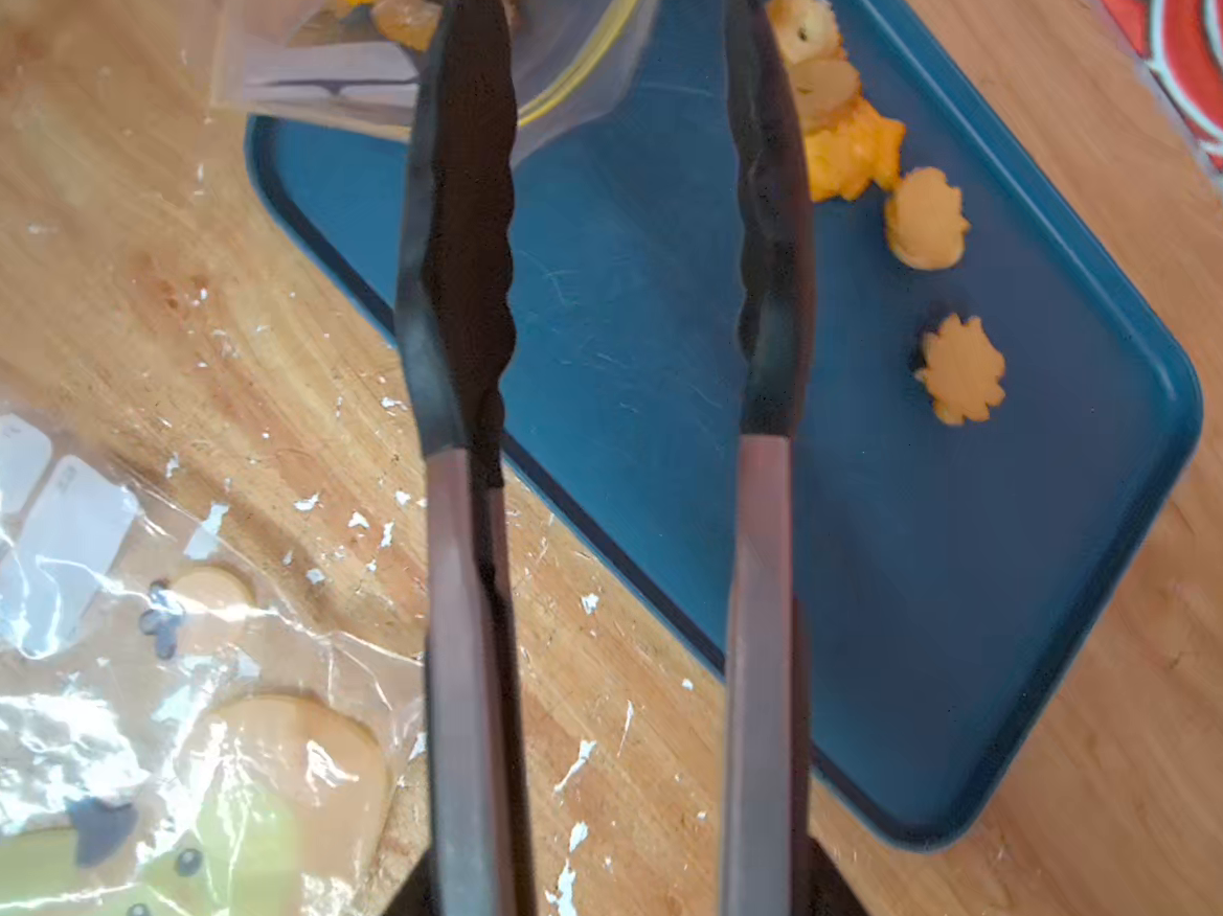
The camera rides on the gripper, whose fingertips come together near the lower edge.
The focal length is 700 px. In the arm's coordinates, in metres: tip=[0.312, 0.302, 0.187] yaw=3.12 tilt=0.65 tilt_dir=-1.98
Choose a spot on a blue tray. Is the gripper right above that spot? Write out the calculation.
Blue tray: at (971, 533)
Spot straight below the gripper: (629, 878)
Offset right in the picture ≈ 0.210 m
Offset up in the picture ≈ 0.058 m
Picture right, in the arm's axes = (cos(yaw), sin(yaw)) = (cos(3.12), sin(3.12)) = (-1.000, 0.022)
Picture up, in the arm's axes = (-sin(yaw), cos(yaw)) = (-0.022, -1.000)
Move = offset right * picture right + offset up * picture up = 0.210 * (-1.000, 0.022) + 0.058 * (-0.022, -1.000) = (-0.211, -0.053) m
Target = tip + move = (0.312, 0.302) + (-0.211, -0.053) = (0.101, 0.249) m
Distance to move = sqrt((-0.211)^2 + (-0.053)^2) = 0.218 m
Lined up (within 0.02 m)? 0.218 >= 0.02, so no
